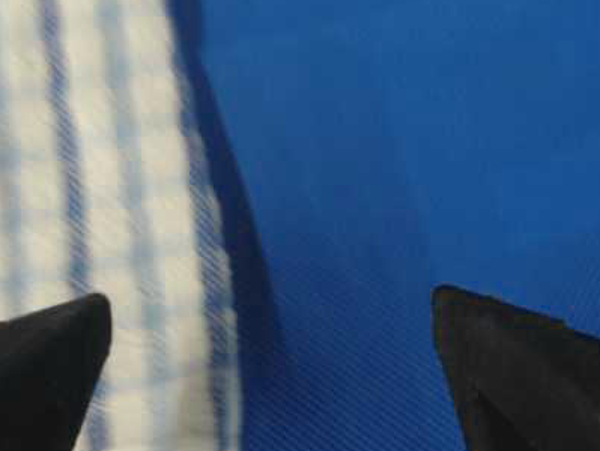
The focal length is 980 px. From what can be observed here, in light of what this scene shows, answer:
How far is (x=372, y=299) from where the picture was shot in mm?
199

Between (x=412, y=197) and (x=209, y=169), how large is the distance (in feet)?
0.141

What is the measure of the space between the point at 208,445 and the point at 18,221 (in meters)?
0.060

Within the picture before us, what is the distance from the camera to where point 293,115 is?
210 millimetres

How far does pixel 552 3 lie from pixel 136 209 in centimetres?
10.0

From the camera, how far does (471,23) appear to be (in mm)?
214

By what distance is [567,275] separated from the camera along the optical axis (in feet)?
0.656

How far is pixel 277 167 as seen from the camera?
20.7cm

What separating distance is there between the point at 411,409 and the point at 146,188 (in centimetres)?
7.0

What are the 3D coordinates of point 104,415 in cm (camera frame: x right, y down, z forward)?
(-3.8, 3.7, 18.8)

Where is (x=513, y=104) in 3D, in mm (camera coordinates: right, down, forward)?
(45, -26, 209)

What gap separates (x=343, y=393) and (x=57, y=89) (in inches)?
3.43

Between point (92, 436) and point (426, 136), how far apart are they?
0.301 ft

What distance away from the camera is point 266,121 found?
210mm

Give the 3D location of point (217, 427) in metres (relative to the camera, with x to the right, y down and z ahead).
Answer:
(-0.016, 0.040, 0.192)

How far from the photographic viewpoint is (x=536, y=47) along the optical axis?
212 millimetres

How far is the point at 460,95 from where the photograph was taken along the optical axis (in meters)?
0.210

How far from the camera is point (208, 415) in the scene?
0.192 meters
